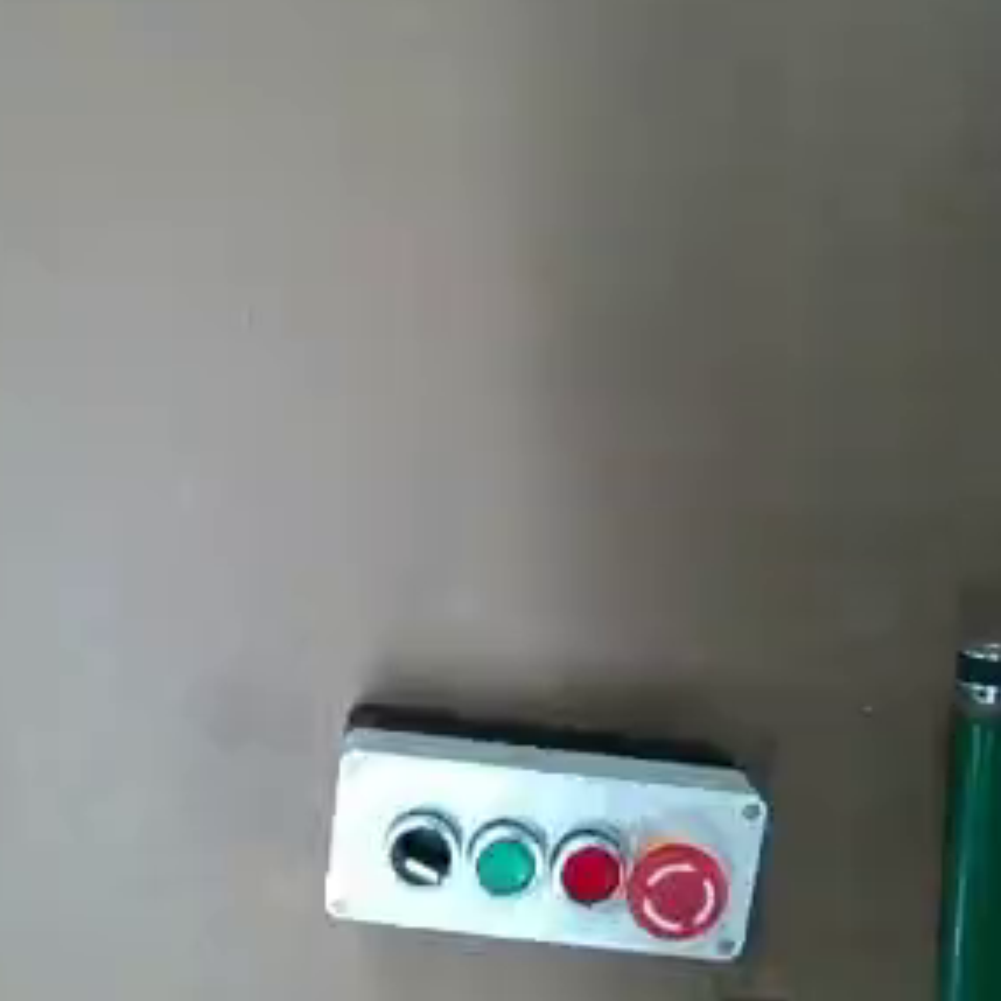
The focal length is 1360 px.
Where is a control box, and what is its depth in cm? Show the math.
Pixel: (586, 841)
Edge pixels: (337, 812), (761, 860)
Size in pixels = √((761 - 337)² + (860 - 812)²) = 427 px
Real size ≈ 16.9 cm
Distance from the camera = focal length × real size / size in pixels = 1360 × 16.9 / 427 = 53.8 cm
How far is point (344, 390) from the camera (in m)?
0.57
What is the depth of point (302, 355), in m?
0.57
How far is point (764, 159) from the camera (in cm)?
55.5
